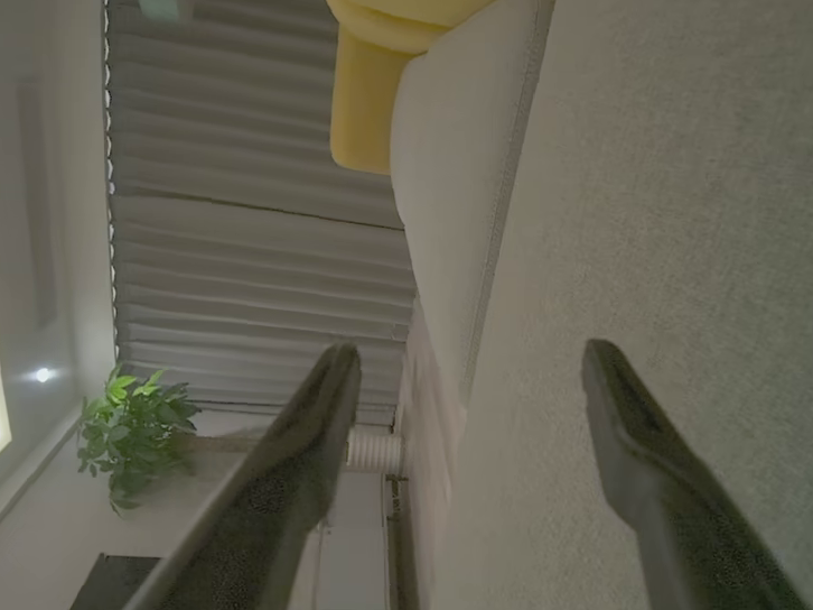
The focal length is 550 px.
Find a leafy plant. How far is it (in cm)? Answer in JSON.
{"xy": [136, 424], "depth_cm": 330.4}
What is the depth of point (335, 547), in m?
2.80
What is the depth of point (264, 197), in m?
3.75
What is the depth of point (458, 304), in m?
0.73
